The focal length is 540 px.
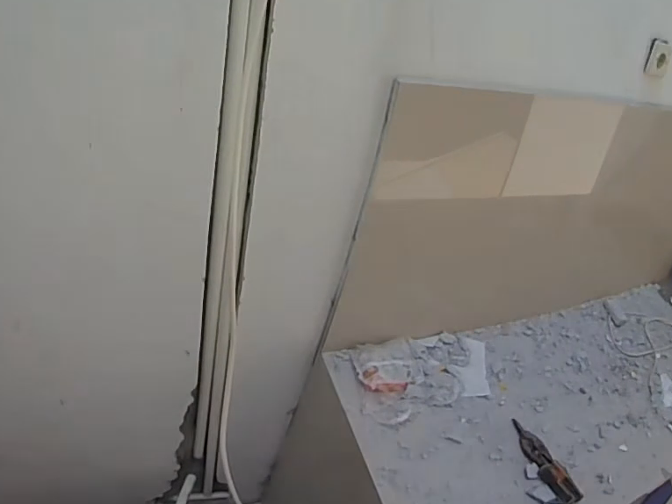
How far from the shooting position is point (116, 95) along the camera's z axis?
67.7 centimetres

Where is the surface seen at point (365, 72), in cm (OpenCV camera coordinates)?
(5.0, -26.1, 77.1)

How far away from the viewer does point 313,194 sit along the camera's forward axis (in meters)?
0.882

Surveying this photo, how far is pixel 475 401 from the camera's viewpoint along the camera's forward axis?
1.087 metres

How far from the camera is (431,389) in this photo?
1093 mm

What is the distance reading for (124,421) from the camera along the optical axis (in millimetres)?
1135

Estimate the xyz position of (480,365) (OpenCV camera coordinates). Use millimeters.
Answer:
(331, 260, 1174)

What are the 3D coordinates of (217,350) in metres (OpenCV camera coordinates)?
(-0.230, 0.203, 1.068)

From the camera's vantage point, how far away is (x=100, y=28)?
61.2cm

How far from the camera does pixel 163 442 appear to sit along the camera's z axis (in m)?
1.216

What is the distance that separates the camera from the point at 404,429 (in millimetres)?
1003

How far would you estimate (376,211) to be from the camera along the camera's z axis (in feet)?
5.026
